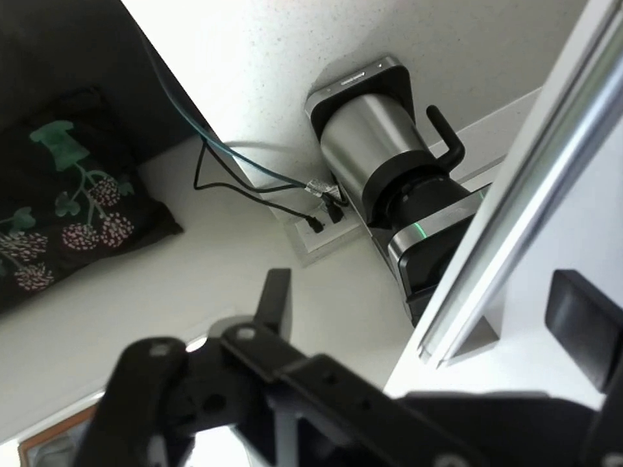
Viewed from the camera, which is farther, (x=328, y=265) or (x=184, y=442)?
(x=328, y=265)

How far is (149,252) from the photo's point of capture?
3.533 feet

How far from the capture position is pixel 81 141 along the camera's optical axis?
990 millimetres

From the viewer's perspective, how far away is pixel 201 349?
0.117m

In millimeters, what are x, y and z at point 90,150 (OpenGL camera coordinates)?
(-451, 171, -993)

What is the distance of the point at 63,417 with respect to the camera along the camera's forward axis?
0.938 meters

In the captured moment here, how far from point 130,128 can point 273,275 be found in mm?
1077

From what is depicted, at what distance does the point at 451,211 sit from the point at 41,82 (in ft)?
2.802

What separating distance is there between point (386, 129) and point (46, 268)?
757 mm

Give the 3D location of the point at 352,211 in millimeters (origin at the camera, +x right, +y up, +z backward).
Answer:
(80, 43, -916)

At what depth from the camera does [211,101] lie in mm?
694

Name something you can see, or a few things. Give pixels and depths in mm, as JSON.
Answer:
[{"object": "handle", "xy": [534, 207], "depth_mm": 140}]

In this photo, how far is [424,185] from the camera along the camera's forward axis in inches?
25.03

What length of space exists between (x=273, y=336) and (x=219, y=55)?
0.606 metres

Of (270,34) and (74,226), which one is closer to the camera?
(270,34)

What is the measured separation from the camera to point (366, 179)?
67.8cm

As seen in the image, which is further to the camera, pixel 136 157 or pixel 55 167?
pixel 136 157

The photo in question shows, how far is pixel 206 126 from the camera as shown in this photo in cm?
112.4
